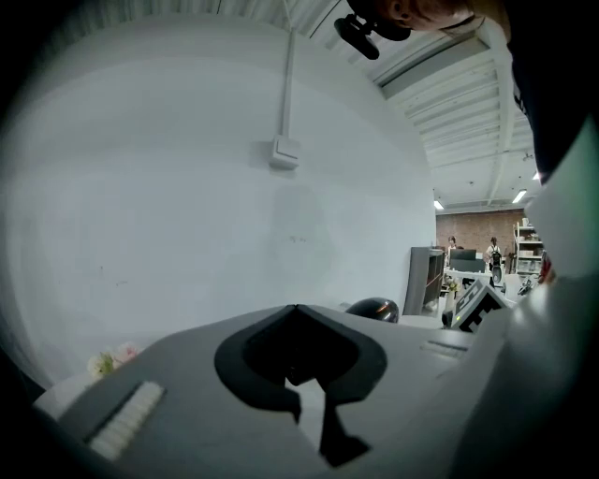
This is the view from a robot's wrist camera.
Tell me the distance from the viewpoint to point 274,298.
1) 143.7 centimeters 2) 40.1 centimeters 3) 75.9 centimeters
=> 2
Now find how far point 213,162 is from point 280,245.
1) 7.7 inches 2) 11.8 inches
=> 2
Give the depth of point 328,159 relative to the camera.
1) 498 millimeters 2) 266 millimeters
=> 1
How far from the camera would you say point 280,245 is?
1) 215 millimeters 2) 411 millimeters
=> 2
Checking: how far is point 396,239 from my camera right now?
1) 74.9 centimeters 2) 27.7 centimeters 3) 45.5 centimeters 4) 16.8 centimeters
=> 1
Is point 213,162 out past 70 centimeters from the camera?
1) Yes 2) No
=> 2
